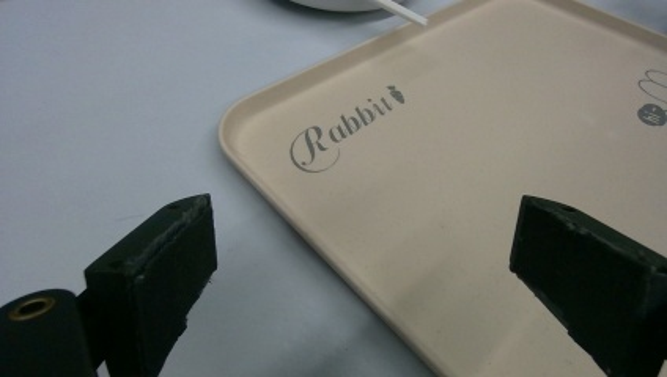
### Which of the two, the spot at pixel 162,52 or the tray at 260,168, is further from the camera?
The spot at pixel 162,52 is further away.

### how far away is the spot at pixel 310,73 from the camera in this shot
About 9.3 inches from the camera.

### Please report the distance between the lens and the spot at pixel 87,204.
Close to 6.8 inches.

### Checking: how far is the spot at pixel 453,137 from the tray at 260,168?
My estimate is 5.0 inches.

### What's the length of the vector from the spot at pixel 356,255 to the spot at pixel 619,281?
Straight line: 4.4 inches.

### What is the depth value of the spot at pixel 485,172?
Somewhere near 8.2 inches.

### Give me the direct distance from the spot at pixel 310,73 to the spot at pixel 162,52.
Roughly 4.6 inches in a straight line.

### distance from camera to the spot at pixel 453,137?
It's roughly 8.8 inches from the lens.

